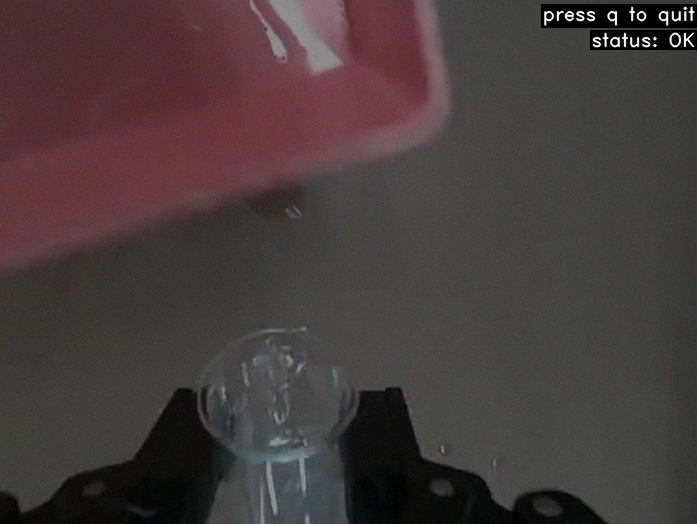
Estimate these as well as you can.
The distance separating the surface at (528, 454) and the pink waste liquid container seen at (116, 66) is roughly 38.0 cm.
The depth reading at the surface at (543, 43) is 28.8 cm.
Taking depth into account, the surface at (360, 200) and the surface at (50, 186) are 15.3 cm apart.
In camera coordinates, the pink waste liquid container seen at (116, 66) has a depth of 25.1 cm.
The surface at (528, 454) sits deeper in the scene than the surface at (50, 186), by 20.6 cm.
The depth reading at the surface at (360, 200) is 31.0 cm.
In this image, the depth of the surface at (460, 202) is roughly 32.3 cm.
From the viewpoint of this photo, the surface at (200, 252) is 30.6 cm away.
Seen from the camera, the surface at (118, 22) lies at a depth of 24.2 cm.
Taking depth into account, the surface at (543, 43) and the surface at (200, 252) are 21.0 cm apart.
